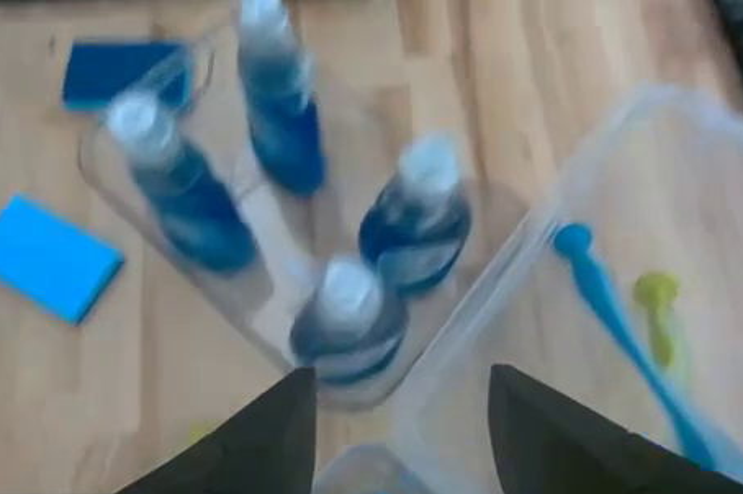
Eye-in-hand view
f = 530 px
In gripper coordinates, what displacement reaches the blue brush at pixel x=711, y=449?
right: 15.3 centimeters; down: 9.4 centimeters; forward: 10.7 centimeters
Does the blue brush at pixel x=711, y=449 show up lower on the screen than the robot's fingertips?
yes
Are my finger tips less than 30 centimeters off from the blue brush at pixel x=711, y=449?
yes
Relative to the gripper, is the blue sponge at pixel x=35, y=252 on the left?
yes
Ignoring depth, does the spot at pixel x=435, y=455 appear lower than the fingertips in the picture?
yes
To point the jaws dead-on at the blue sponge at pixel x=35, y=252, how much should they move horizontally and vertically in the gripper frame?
left: 25.9 centimeters; down: 5.5 centimeters
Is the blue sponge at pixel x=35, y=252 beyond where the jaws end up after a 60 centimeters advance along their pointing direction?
no
